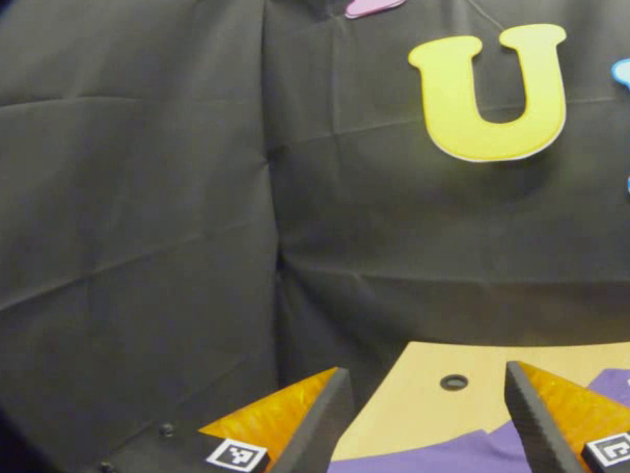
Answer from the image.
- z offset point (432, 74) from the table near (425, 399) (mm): 138
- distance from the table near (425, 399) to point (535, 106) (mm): 718
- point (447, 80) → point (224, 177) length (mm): 689
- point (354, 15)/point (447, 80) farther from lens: point (354, 15)
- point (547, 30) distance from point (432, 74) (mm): 310
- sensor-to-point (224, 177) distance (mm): 971
